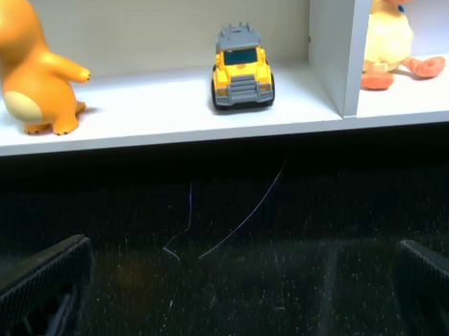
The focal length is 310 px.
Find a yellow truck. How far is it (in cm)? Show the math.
Pixel: (243, 80)
Edge pixels: (213, 68), (268, 64)
Size in pixels = sqrt((268 - 213)**2 + (68 - 64)**2) = 55 px
Physical size ~ 5.4 cm
Distance from the camera = focal length * physical size / size in pixels = 310 * 5.4 / 55 = 30.4 cm
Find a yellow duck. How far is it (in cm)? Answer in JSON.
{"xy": [388, 33], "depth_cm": 33.3}
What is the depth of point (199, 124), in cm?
31.2
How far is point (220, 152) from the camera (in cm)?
44.9
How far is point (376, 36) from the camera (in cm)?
33.2
